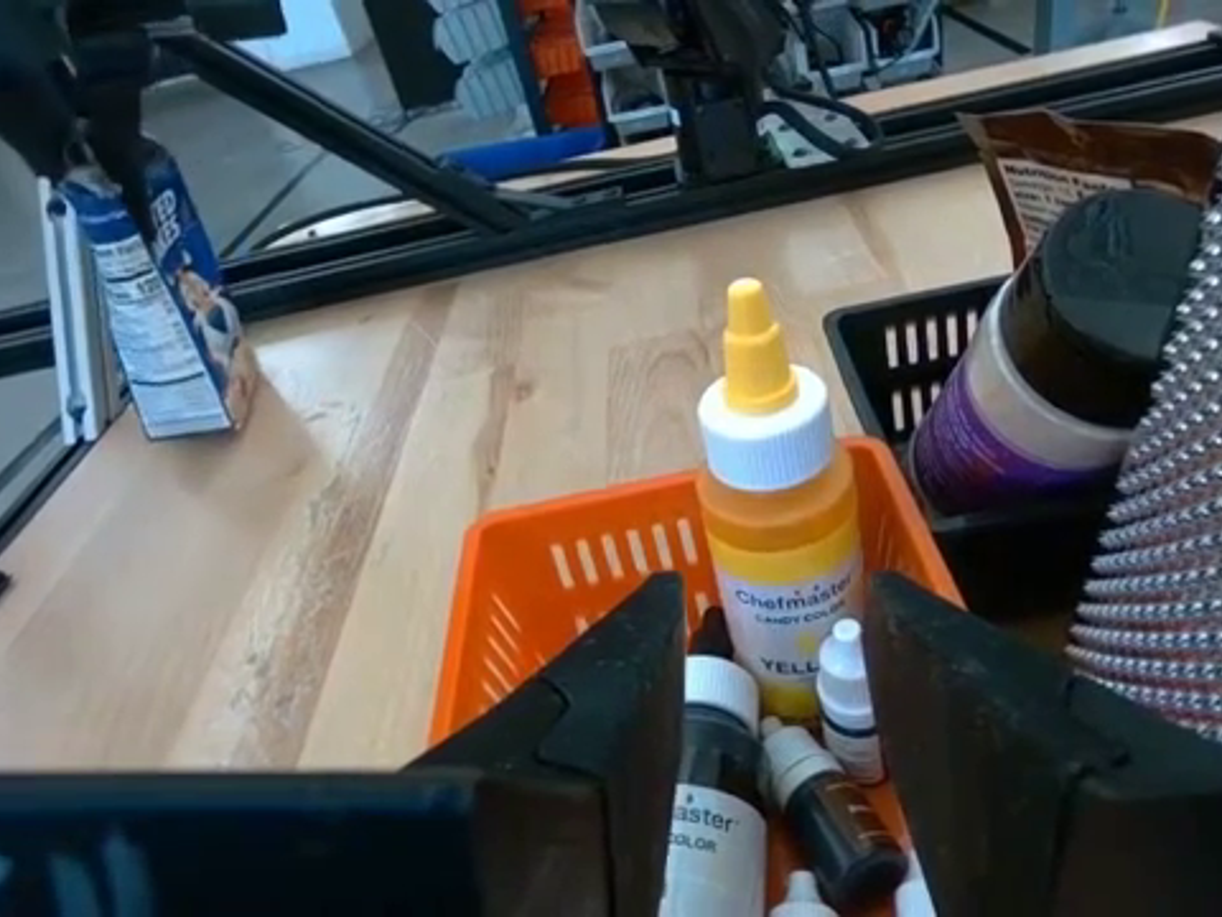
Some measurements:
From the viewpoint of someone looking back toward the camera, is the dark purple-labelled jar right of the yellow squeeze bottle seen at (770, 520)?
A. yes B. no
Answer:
B
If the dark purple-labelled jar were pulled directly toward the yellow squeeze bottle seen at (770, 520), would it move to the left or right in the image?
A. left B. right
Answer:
A
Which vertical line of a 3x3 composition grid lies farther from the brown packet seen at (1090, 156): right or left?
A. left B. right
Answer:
A
